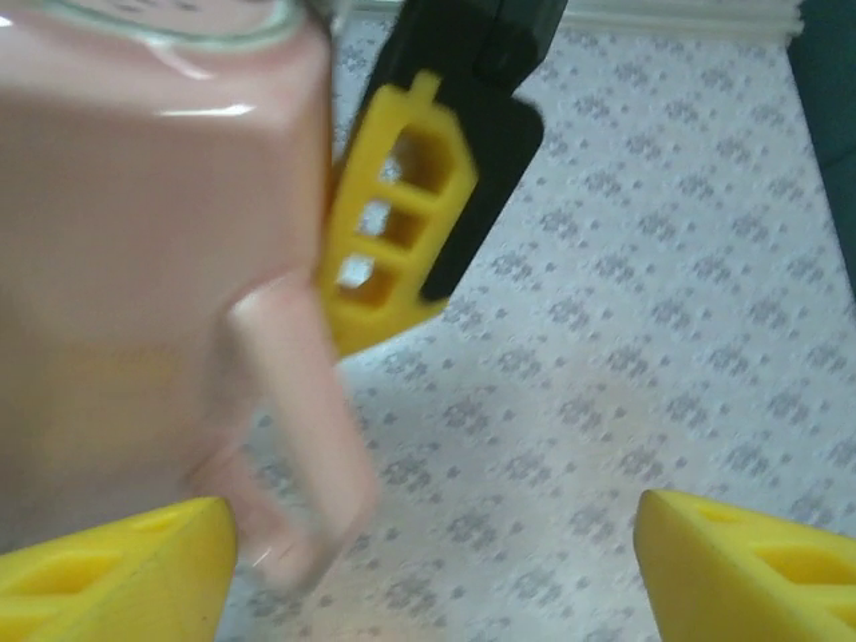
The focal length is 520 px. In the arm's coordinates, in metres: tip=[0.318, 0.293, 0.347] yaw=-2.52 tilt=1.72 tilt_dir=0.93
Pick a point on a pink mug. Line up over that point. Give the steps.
Pink mug: at (179, 87)
Where the gripper would land: (347, 527)
Offset right in the image: about 0.014 m (measured parallel to the ground, though from here the point appears left of the landing spot)
Offset up in the image: about -0.069 m (measured parallel to the ground, though from here the point appears above the landing spot)
Image right, in the arm's axes = (cos(yaw), sin(yaw)) = (cos(-2.52), sin(-2.52)) = (-0.813, -0.582)
Image up, in the arm's axes = (-sin(yaw), cos(yaw)) = (0.582, -0.813)
Move = offset right * image right + offset up * image up = 0.014 * (-0.813, -0.582) + (-0.069) * (0.582, -0.813) = (-0.052, 0.048) m
Target = tip + move = (0.318, 0.293) + (-0.052, 0.048) = (0.266, 0.341) m
Length of the move = sqrt((-0.052)^2 + 0.048^2) = 0.071 m
Lined up already (within 0.02 m)? 0.071 >= 0.02, so no
